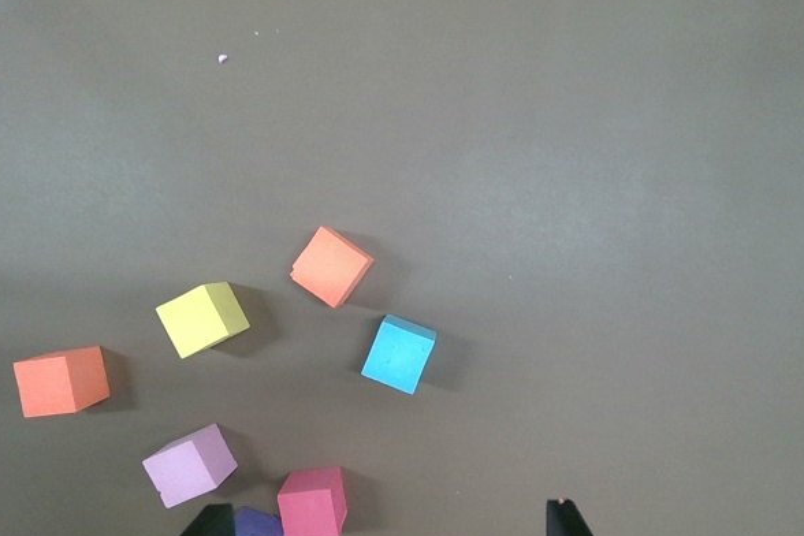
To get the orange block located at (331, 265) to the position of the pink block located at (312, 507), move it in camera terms 1.1 inches left, 10.1 inches down and 1.3 inches forward.
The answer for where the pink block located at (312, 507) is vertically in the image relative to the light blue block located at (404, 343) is down.
